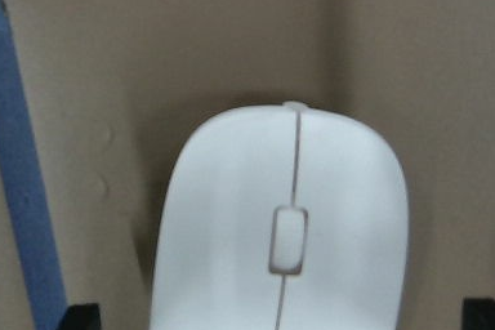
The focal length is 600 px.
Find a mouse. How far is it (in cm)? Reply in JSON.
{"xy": [284, 244], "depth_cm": 13.5}
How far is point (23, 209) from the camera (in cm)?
15.0
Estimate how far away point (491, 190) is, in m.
0.152
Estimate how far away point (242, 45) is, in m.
0.138
